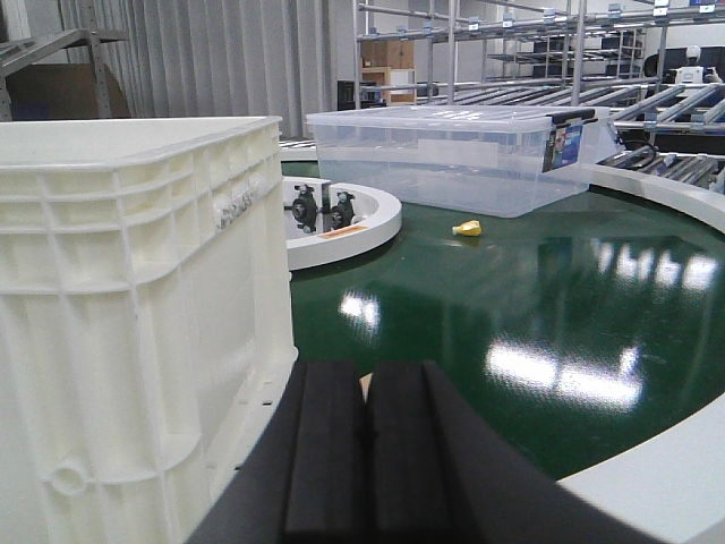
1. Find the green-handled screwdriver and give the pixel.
I can't find the green-handled screwdriver in this picture.
2. Locate the white round inner hub with one point.
(352, 232)
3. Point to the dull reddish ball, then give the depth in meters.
The camera can't see the dull reddish ball from here.
